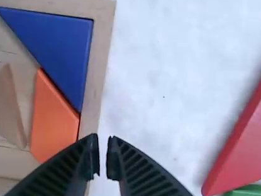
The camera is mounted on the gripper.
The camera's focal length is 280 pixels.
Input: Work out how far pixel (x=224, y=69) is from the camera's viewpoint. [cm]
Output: 15.1 cm
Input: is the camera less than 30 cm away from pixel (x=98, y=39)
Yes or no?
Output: yes
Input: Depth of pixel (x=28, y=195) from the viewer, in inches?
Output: 3.5 in
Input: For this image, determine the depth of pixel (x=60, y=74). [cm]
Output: 14.3 cm
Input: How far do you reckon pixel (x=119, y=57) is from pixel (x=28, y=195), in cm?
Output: 8.3 cm
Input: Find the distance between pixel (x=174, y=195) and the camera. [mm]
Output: 90 mm
